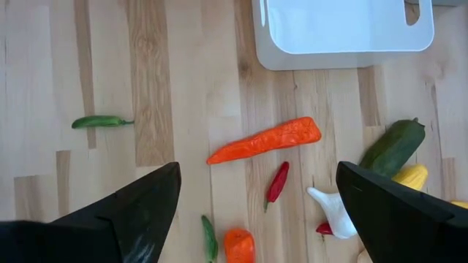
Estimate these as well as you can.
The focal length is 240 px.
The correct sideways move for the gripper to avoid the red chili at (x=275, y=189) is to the left.
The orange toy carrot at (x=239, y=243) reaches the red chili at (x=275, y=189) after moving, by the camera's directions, 5 centimeters to the right, 5 centimeters up and 3 centimeters forward.
